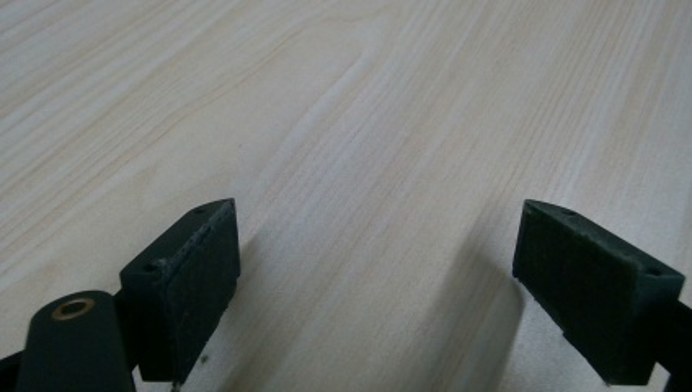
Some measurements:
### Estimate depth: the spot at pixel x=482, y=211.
11.3 cm

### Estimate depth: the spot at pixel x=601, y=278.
6.6 cm

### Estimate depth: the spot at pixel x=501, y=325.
9.9 cm

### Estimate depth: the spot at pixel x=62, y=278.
10.1 cm

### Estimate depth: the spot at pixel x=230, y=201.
8.5 cm

